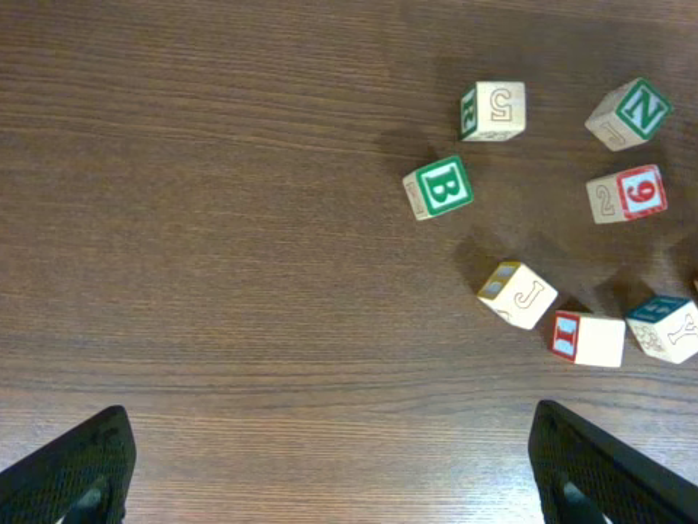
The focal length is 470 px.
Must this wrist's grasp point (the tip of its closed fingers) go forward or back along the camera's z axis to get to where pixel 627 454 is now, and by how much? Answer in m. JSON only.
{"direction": "back", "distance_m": 0.021}

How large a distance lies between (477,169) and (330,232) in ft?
0.355

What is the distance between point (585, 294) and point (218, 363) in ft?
0.830

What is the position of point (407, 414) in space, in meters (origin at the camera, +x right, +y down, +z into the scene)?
(0.039, 0.102, 0.318)

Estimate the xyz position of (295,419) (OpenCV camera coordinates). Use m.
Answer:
(-0.035, 0.104, 0.310)

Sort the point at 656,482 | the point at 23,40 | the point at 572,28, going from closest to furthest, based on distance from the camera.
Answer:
the point at 656,482 < the point at 23,40 < the point at 572,28

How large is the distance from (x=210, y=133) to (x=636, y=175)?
27.1 cm

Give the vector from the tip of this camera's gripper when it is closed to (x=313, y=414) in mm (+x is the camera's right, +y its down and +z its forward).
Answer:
(-20, 66, 216)

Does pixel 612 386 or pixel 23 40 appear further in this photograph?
pixel 612 386

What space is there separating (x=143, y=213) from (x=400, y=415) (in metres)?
0.214

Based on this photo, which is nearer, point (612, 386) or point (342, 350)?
point (342, 350)

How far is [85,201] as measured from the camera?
0.294 metres

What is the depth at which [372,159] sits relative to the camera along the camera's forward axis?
0.313 meters

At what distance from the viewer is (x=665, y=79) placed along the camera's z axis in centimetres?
33.5

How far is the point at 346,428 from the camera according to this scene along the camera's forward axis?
0.314 metres

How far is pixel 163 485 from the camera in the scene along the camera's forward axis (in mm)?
301

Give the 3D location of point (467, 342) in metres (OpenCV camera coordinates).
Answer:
(0.080, 0.055, 0.322)

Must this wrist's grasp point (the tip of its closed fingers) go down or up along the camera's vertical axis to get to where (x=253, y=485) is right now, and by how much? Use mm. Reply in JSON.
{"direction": "down", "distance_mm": 113}

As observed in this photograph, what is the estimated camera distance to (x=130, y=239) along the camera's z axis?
0.975ft

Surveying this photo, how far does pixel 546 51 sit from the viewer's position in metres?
0.325

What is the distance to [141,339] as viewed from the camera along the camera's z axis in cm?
29.9

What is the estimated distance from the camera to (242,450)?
12.07 inches

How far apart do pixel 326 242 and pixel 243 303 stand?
67mm

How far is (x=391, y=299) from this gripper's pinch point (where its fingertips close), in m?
0.223

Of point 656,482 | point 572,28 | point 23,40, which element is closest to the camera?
point 656,482

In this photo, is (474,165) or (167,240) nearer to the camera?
(167,240)

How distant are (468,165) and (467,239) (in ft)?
0.164
